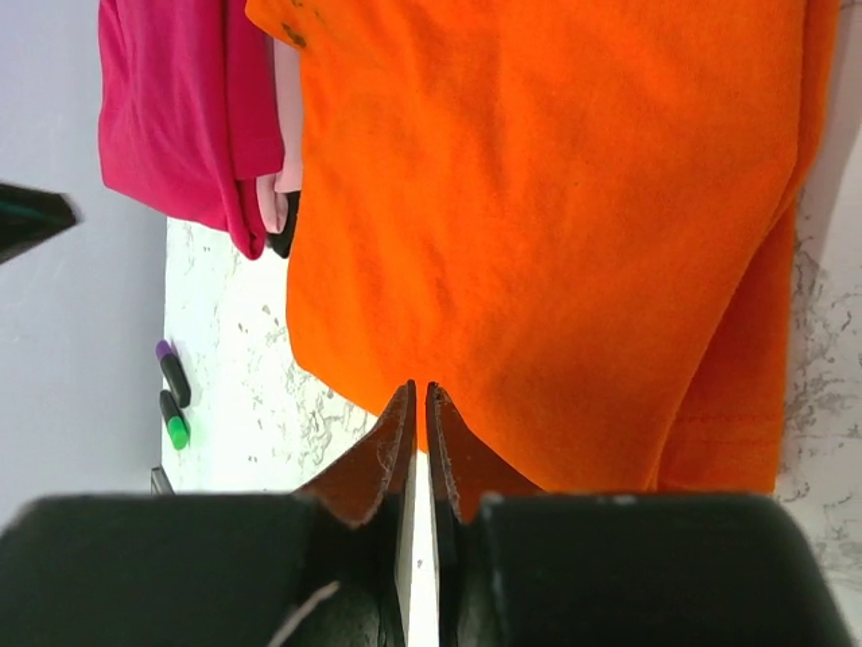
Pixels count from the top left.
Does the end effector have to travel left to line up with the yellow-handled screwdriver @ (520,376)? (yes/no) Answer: I don't see a yellow-handled screwdriver.
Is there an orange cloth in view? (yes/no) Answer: Yes
